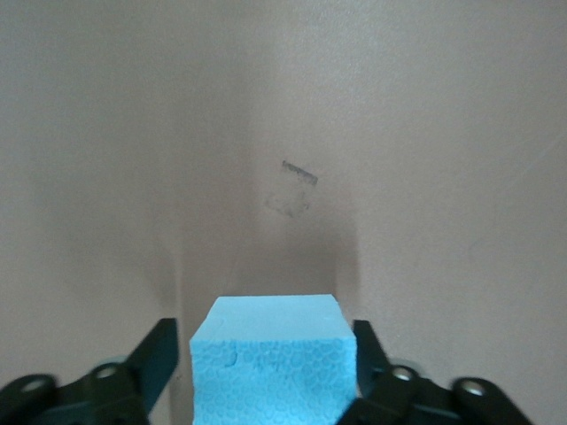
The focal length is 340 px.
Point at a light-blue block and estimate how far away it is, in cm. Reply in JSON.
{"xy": [275, 358], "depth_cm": 11.5}
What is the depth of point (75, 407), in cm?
10.1
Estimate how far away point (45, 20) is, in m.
0.168
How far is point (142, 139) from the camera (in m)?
0.171
